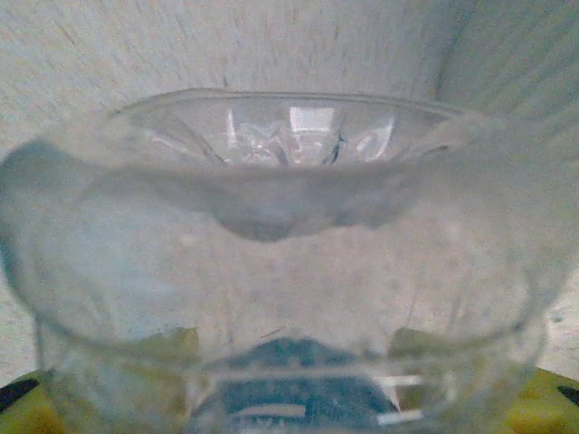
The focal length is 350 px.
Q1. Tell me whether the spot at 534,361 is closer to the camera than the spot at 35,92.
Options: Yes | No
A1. Yes

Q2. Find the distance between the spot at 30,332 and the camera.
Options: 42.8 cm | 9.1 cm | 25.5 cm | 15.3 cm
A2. 25.5 cm

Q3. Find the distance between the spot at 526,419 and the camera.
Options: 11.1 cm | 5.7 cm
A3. 5.7 cm

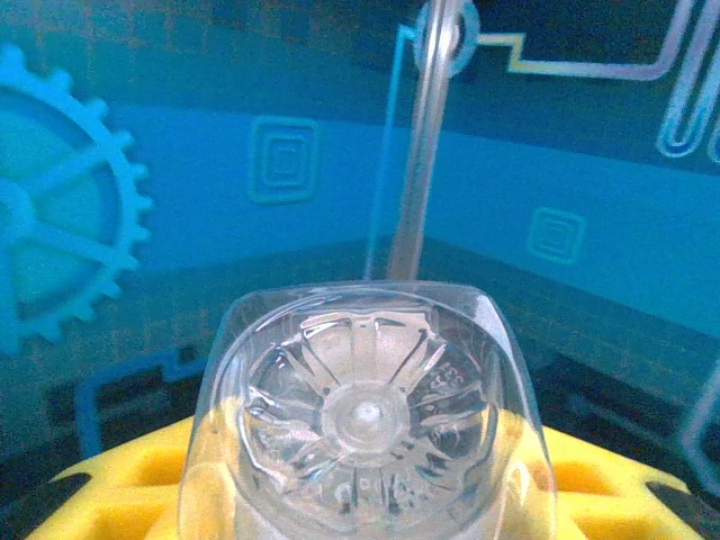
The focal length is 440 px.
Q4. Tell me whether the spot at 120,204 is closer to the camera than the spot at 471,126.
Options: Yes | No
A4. Yes

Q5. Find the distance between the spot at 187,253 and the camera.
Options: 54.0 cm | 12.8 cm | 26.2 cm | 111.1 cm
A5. 54.0 cm

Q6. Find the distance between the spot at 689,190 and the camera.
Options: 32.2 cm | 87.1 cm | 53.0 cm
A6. 53.0 cm

